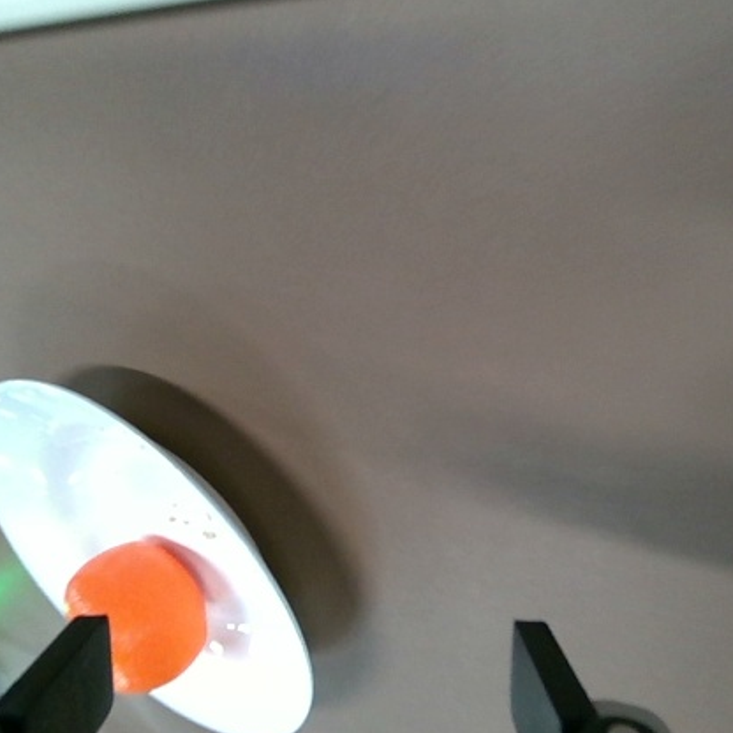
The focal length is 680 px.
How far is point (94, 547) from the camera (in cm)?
39.1
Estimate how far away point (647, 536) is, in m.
0.205
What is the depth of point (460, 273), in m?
0.195
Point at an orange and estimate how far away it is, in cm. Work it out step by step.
Pixel: (136, 585)
Opposite edges: (103, 551), (180, 672)
Span in pixels = √((180 - 103)² + (672 - 551)²) = 143 px
Actual span ≈ 7.0 cm
Depth = focal length × actual span / span in pixels = 680 × 7.0 / 143 = 33.3 cm
